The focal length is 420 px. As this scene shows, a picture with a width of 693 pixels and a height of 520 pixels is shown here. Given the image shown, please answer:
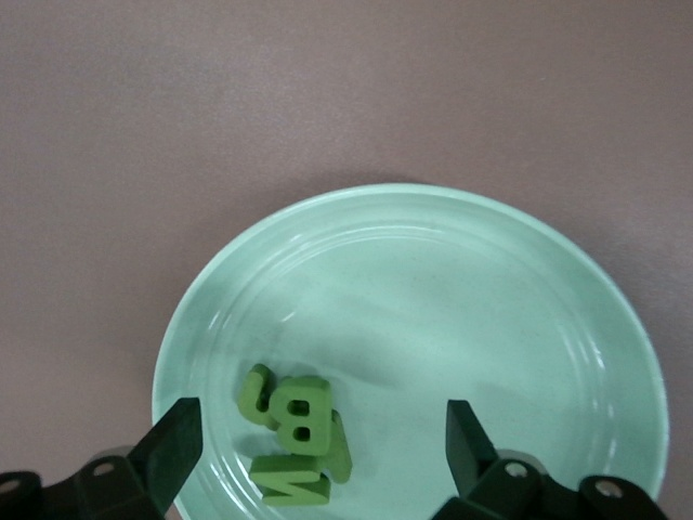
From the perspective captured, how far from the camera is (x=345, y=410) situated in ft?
0.625

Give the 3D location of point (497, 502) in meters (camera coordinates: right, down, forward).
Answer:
(0.032, 0.052, 0.091)

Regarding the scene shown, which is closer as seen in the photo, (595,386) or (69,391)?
(595,386)

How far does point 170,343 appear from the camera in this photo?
0.167 meters

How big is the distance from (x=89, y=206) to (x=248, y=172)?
76mm

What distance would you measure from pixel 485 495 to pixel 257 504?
0.144m

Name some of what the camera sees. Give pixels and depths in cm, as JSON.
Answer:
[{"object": "green letters", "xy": [295, 432], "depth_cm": 17.8}]

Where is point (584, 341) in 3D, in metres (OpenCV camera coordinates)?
(0.093, 0.031, 0.166)

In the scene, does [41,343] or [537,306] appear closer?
[537,306]

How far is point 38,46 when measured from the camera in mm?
177

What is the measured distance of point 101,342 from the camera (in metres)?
0.200

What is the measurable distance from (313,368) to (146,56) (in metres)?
0.151

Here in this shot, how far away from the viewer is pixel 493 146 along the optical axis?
167 mm

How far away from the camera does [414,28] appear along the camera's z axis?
6.39 inches

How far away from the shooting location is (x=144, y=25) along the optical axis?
0.563 ft

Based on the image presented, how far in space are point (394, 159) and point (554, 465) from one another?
0.148 meters

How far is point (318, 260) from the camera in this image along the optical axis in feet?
0.577

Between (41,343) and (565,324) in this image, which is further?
(41,343)
